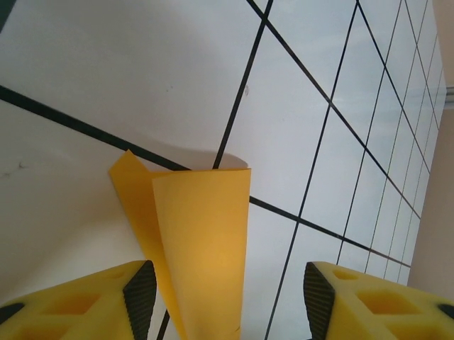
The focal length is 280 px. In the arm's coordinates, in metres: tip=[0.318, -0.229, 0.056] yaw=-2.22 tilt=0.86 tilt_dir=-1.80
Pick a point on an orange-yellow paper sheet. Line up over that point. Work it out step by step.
Orange-yellow paper sheet: pixel (188, 215)
Spot straight below the gripper: (153, 237)
Offset right in the image ≈ 0.017 m
Offset up in the image ≈ 0.008 m
Image right, in the arm's axes = (cos(yaw), sin(yaw)) = (cos(-2.22), sin(-2.22)) = (-0.605, -0.797)
Image up, in the arm's axes = (-sin(yaw), cos(yaw)) = (0.797, -0.605)
Move = offset right × image right + offset up × image up = 0.017 × (-0.605, -0.797) + 0.008 × (0.797, -0.605) = (-0.004, -0.018) m
Target = tip + move = (0.318, -0.229) + (-0.004, -0.018) = (0.314, -0.247) m
Distance to move = √((-0.004)² + (-0.018)²) = 0.018 m
Lined up before the move (within 0.02 m)? 0.018 < 0.02, so yes
